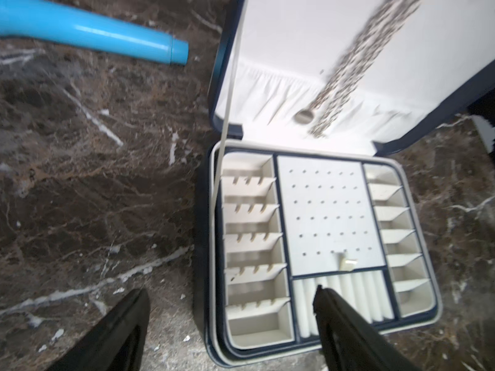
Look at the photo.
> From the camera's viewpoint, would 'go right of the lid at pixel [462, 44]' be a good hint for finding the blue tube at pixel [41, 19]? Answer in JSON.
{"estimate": "no"}
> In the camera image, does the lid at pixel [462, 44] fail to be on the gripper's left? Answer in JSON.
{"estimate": "yes"}
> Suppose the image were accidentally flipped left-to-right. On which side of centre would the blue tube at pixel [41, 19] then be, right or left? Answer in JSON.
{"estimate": "right"}
